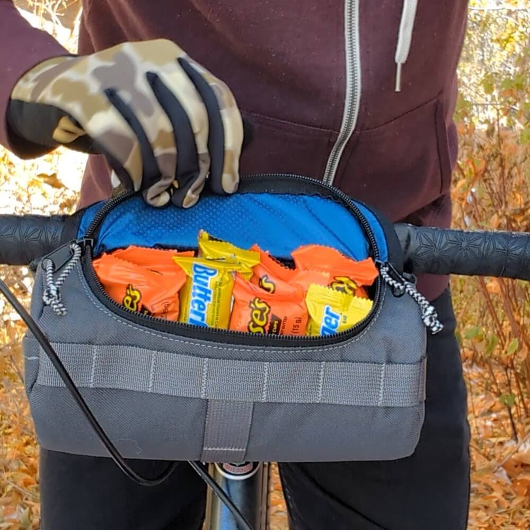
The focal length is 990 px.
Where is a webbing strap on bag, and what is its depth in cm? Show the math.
Location: (243, 374)
Opposite edges: (33, 355), (424, 390)
Apparent span = sqrt((424 - 33)^2 + (390 - 355)^2) = 393 px
Actual span ≈ 24.3 cm
Depth = focal length * actual span / apparent span = 990 * 24.3 / 393 = 61.2 cm
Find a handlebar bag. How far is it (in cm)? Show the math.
Location: (227, 365)
Opposite edges: (24, 340), (424, 346)
Apparent span = sqrt((424 - 24)^2 + (346 - 340)^2) = 400 px
Actual span ≈ 25.4 cm
Depth = focal length * actual span / apparent span = 990 * 25.4 / 400 = 62.9 cm
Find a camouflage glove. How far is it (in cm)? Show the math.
Location: (136, 118)
Opposite edges: (17, 84), (239, 147)
Apparent span = sqrt((239 - 17)^2 + (147 - 84)^2) = 231 px
Actual span ≈ 14.3 cm
Depth = focal length * actual span / apparent span = 990 * 14.3 / 231 = 61.3 cm
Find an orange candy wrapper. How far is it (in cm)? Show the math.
Location: (141, 285)
Opposite edges: (94, 267), (178, 301)
Apparent span = sqrt((178 - 94)^2 + (301 - 267)^2) = 91 px
Actual span ≈ 5.8 cm
Depth = focal length * actual span / apparent span = 990 * 5.8 / 91 = 63.1 cm
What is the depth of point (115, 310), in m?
0.617
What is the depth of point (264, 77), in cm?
79.0
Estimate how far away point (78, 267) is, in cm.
63.7
